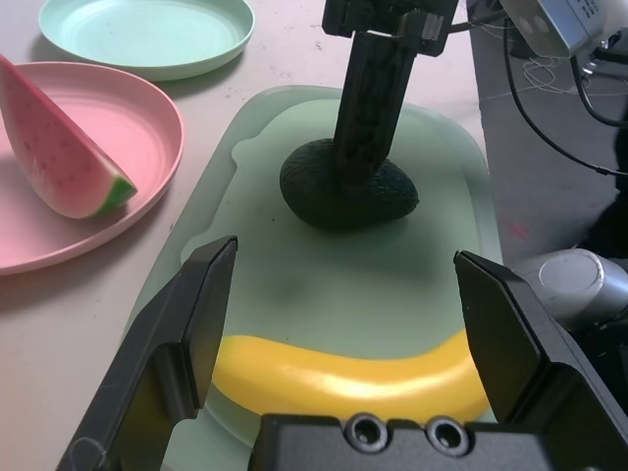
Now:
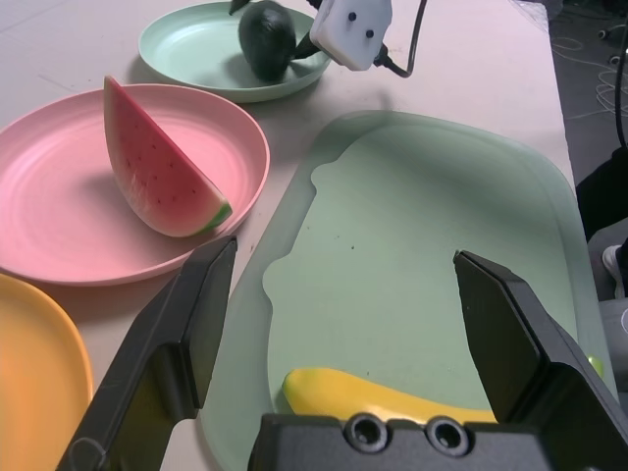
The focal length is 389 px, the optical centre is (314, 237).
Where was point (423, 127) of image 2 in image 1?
hidden
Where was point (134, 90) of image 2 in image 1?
[33, 69]
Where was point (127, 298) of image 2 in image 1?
[34, 286]
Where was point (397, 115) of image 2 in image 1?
[319, 89]
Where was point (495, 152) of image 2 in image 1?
[413, 122]
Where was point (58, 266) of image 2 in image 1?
out of view
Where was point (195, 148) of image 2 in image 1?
[108, 129]
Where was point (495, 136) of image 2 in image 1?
[413, 107]
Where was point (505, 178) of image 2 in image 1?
[422, 145]
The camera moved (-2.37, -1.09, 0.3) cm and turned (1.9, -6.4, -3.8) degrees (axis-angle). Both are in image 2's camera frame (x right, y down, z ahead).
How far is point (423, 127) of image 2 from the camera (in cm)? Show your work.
Match in image 1: hidden, so can't triangulate
Depth by eye ≈ 36.3 cm
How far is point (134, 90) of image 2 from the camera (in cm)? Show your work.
Match in image 1: (33, 69)
Lens distortion: small
Without the rotation = (33, 69) rotated by (-1.9, 6.4, 3.8) degrees = (108, 79)
Disparity in x = 108 - 134 = -26 px
Pixels from centre = 108 - 314 = -206 px
Depth = (focal length × move right - pixels from centre × move ahead) / disparity = (389 × (-2.37) - (-206) × 0.3) / (-26) = (-921.93 - (-61.8)) / (-26) = -860.13 / (-26) = 33.1 cm
